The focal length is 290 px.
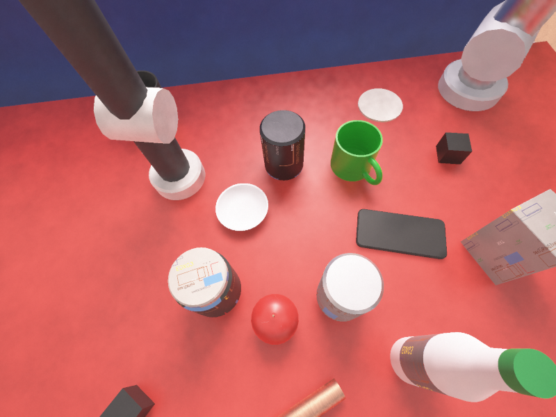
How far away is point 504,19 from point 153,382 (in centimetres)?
78.0

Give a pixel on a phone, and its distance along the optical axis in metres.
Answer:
[401, 233], 0.480 metres

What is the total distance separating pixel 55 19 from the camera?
10.03 inches

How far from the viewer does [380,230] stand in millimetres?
484

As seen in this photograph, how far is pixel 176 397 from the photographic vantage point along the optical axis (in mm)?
400

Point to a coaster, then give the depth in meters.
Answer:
(380, 105), 0.609 meters

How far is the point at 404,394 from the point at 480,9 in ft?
2.823

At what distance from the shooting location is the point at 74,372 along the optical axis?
0.419m

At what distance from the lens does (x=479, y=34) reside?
19.28 inches

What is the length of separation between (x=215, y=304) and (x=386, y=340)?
25.2cm

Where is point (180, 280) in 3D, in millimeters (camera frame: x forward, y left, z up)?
(366, 123, -91)

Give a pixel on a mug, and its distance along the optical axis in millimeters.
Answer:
[356, 144], 553 millimeters

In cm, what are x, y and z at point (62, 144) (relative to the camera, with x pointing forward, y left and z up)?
(60.6, 45.1, 13.3)

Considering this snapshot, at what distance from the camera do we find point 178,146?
47.1 centimetres

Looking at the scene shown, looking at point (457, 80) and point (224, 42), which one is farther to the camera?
point (224, 42)

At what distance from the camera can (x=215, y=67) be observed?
75.9 cm

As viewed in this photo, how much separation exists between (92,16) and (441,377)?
1.557 ft

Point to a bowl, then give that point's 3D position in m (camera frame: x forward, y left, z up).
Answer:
(242, 206), at (0.520, 0.064, 0.003)

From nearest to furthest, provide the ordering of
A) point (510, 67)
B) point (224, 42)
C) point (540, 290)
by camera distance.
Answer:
point (540, 290) → point (510, 67) → point (224, 42)

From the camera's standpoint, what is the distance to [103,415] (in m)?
0.363

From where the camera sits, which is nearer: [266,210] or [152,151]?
[152,151]
